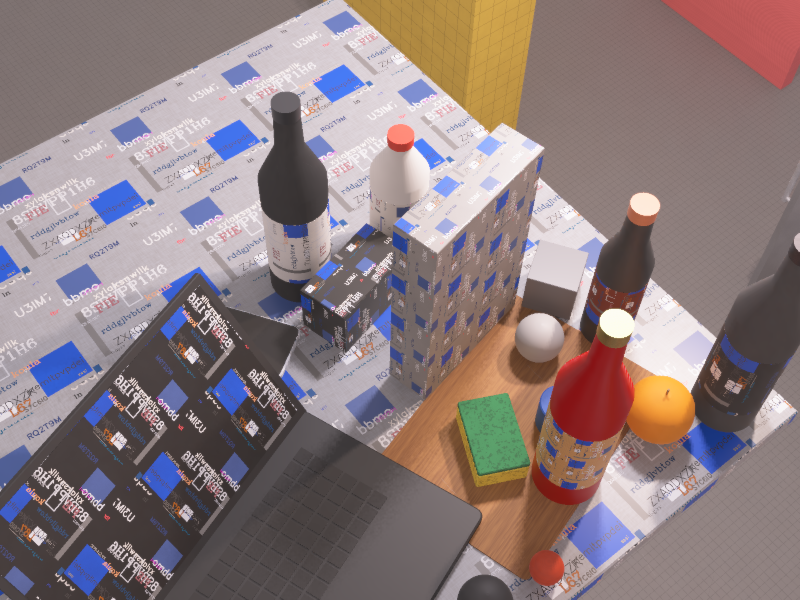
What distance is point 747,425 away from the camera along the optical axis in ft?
4.028

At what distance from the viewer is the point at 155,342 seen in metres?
1.072

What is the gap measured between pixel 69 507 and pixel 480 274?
0.468 meters

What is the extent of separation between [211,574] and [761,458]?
4.541 ft

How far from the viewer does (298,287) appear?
128.9cm

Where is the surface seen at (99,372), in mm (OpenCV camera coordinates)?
(-346, 83, 1255)

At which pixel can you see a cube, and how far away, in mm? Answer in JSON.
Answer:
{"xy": [554, 279], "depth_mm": 1265}

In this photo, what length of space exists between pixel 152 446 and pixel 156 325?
0.119 m

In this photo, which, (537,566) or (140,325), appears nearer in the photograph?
(537,566)

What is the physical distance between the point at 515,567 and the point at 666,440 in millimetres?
215

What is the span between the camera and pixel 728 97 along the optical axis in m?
2.710

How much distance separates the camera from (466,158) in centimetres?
107.5

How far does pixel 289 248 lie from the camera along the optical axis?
4.022 feet

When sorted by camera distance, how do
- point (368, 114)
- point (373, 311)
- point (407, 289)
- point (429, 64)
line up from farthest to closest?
point (429, 64) > point (368, 114) > point (373, 311) > point (407, 289)

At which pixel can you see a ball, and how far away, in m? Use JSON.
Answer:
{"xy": [546, 567], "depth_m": 1.097}

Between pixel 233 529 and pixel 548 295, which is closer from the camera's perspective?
pixel 233 529

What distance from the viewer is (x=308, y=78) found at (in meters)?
1.527

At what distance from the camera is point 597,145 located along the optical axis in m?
2.611

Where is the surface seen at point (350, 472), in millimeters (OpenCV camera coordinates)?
(-53, 186, 1176)
